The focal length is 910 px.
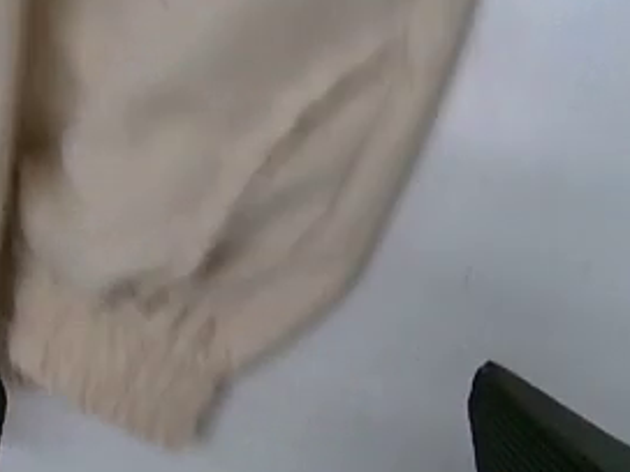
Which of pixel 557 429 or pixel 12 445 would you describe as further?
pixel 12 445

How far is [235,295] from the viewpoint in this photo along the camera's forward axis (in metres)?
0.30

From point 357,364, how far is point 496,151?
84 mm

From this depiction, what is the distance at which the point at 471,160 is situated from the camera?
0.28 m

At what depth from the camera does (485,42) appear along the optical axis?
0.28 m

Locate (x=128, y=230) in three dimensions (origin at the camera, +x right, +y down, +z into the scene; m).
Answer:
(-0.059, -0.002, 0.284)

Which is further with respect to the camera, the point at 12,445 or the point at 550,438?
the point at 12,445

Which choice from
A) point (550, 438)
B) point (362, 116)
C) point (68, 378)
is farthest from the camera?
point (68, 378)

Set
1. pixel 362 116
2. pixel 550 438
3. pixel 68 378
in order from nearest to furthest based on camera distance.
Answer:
1. pixel 550 438
2. pixel 362 116
3. pixel 68 378

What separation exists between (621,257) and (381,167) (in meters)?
0.08

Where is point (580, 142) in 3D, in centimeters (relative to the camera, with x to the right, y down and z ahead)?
(7.8, -2.8, 27.3)

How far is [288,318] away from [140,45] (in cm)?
10.0

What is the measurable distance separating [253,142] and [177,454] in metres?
0.13

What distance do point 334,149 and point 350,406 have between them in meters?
0.10

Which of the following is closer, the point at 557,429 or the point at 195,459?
the point at 557,429

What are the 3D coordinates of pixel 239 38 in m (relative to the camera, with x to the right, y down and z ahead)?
(-0.022, -0.058, 0.269)

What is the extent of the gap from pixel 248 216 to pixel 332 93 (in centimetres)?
4.4

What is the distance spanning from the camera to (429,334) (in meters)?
0.30

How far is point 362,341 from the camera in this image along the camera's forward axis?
304mm

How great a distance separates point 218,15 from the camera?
0.27 meters

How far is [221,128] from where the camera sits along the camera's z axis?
27.2 centimetres

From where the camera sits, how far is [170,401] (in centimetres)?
31.8

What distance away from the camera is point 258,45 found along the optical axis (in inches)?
10.53
